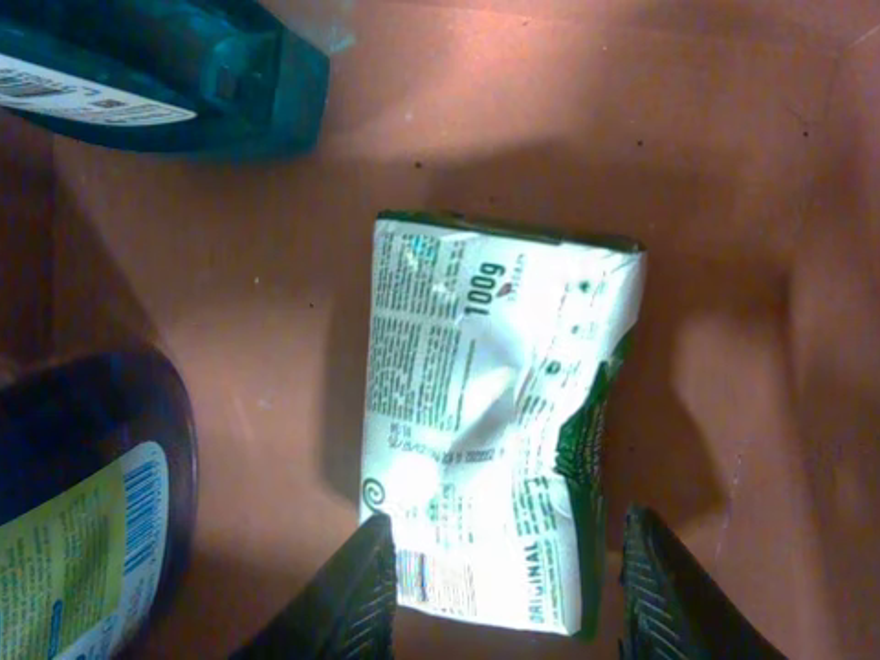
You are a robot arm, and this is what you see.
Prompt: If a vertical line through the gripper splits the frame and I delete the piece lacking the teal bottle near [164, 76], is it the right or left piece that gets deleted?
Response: Right.

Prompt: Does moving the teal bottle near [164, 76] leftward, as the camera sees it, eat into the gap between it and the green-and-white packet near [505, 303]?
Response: No.

